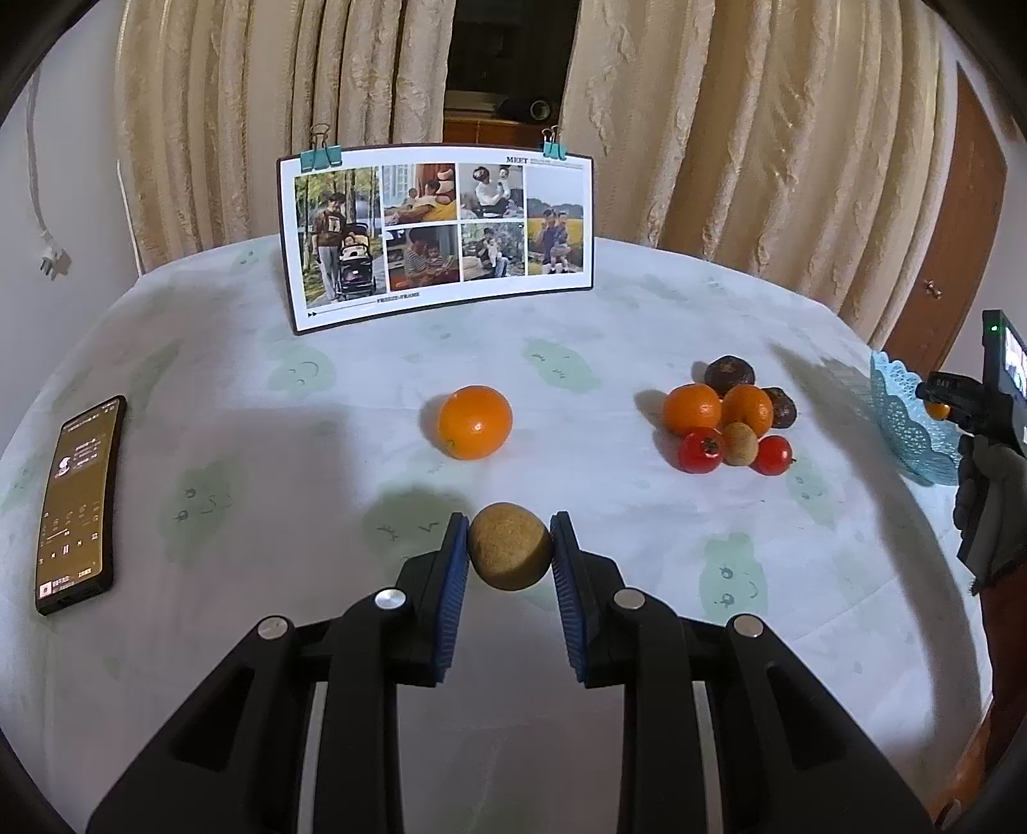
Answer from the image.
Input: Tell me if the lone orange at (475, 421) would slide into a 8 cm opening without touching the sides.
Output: yep
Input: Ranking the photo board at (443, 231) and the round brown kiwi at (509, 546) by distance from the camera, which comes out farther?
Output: the photo board
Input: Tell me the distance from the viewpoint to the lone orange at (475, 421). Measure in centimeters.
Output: 19.2 cm
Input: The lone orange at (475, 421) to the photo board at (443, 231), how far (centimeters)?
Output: 19.5 cm
